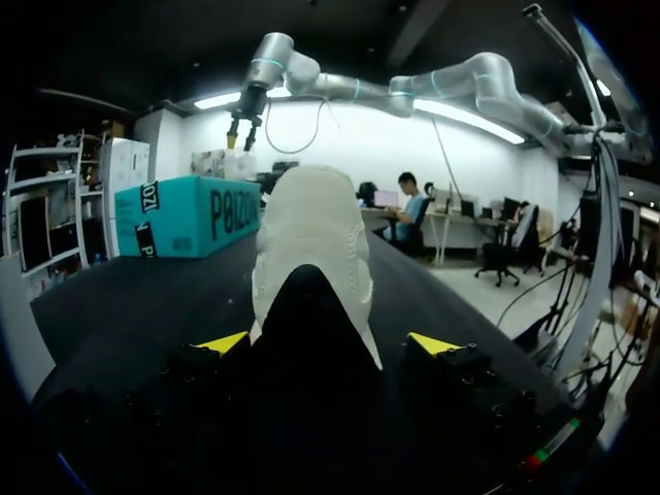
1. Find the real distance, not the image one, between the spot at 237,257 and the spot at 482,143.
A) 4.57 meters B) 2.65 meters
A)
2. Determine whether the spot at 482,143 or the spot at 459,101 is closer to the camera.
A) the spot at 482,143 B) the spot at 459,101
B)
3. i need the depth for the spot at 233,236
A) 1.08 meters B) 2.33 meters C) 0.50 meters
C)
